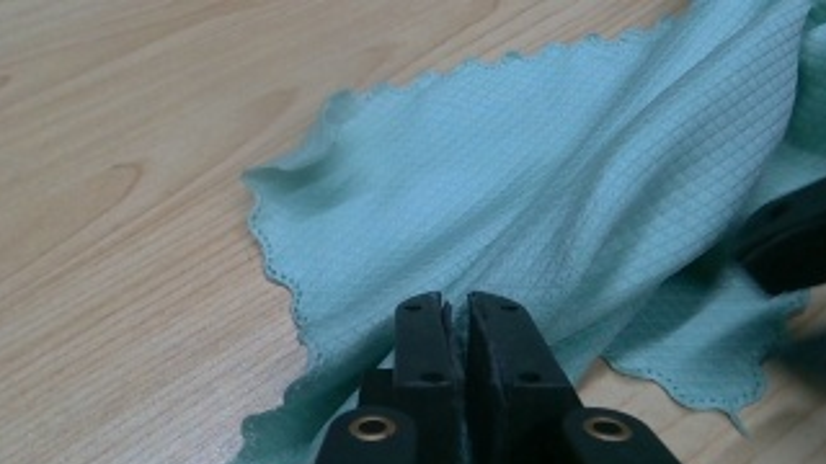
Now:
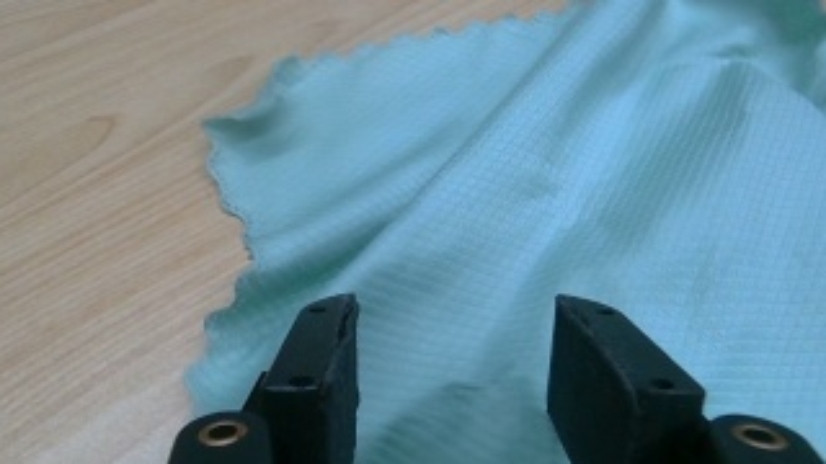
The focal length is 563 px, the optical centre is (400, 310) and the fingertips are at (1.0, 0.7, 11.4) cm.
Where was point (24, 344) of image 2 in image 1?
[34, 451]
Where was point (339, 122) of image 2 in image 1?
[399, 166]
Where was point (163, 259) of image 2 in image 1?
[198, 340]
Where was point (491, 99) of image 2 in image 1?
[576, 134]
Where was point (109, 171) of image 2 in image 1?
[136, 229]
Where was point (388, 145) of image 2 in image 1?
[459, 194]
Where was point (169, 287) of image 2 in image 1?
[203, 378]
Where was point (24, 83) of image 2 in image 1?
[43, 126]
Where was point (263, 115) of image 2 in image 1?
[312, 163]
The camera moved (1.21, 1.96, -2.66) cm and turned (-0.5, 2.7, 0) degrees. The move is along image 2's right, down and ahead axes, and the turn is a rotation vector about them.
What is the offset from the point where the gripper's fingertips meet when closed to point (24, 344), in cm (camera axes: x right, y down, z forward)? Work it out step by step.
Match in image 1: (34, 451)
Lens distortion: small
With the camera's turn undone = (34, 451) rotated by (0.5, -2.7, 0) degrees = (-4, 450)
Disparity in y = 450 - 344 = 106 px
Pixels from centre = 450 - 310 = 140 px
Depth = (focal length * move down - pixels from centre * move ahead) / disparity = (563 * 1.96 - 140 * (-2.66)) / 106 = (1103.48 - (-372.4)) / 106 = 1475.88 / 106 = 13.9 cm
Right of the camera = (x - centre x) * depth / focal length = (24 - 400) * 13.9 / 563 = -9.3 cm
Down from the camera = (y - centre y) * depth / focal length = (344 - 310) * 13.9 / 563 = 0.8 cm
Offset = (right, down, depth) - fingertips = (-9.3, 0.8, 13.9) - (1.0, 0.7, 11.4) = (-10.3, 0.1, 2.5) cm
Between the fingers? no
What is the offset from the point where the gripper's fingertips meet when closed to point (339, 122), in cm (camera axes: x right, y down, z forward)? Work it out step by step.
Match in image 1: (399, 166)
Lens distortion: small
With the camera's turn undone = (399, 166) rotated by (0.5, -2.7, 0) degrees = (372, 161)
Disparity in y = 161 - 122 = 39 px
Pixels from centre = 161 - 310 = -149 px
Depth = (focal length * move down - pixels from centre * move ahead) / disparity = (563 * 1.96 - (-149) * (-2.66)) / 39 = (1103.48 - 396.34) / 39 = 707.14 / 39 = 18.1 cm
Right of the camera = (x - centre x) * depth / focal length = (339 - 400) * 18.1 / 563 = -2.0 cm
Down from the camera = (y - centre y) * depth / focal length = (122 - 310) * 18.1 / 563 = -6.0 cm
Offset = (right, down, depth) - fingertips = (-2.0, -6.0, 18.1) - (1.0, 0.7, 11.4) = (-3.0, -6.7, 6.7) cm
Between the fingers? no
